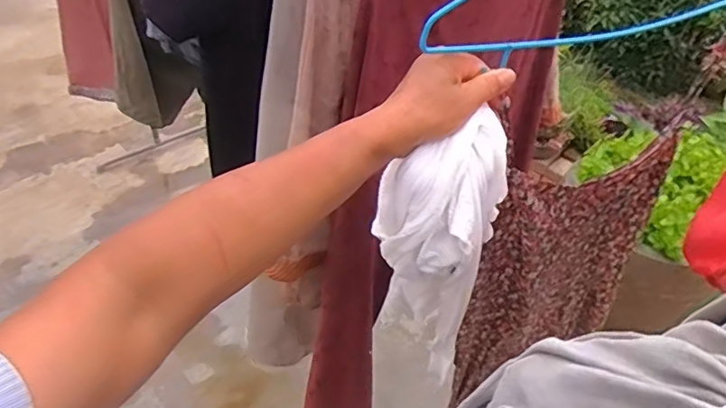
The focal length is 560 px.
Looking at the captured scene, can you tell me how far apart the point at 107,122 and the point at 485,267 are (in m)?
2.377

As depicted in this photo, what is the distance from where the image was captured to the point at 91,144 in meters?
2.497

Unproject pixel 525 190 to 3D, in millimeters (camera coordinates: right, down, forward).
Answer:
(163, -14, 568)

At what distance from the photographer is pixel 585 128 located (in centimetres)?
223.7

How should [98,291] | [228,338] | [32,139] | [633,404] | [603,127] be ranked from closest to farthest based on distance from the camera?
[633,404], [98,291], [228,338], [603,127], [32,139]

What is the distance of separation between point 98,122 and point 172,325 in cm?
251.9

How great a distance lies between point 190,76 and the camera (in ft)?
4.389

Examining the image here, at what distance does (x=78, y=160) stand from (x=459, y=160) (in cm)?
235.7

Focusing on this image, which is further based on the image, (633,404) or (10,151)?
(10,151)

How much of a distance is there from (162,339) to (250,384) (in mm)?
1363

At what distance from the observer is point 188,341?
1.838 metres

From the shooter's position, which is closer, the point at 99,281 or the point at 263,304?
the point at 99,281

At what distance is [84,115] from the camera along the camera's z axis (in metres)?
2.618

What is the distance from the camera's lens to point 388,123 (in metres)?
0.412

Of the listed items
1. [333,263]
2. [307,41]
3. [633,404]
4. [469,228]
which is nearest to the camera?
[633,404]

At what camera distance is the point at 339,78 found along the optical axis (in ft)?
1.978

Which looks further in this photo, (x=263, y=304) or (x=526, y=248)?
(x=263, y=304)

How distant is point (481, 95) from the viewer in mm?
442

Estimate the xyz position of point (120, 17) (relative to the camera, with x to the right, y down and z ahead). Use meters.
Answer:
(-0.555, -0.427, 1.290)

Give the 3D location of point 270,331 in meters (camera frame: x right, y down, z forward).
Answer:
(-0.148, 0.205, 0.903)

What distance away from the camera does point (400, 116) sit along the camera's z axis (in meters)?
0.416

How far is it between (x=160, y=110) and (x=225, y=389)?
31.74 inches

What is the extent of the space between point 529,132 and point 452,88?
51.7 cm
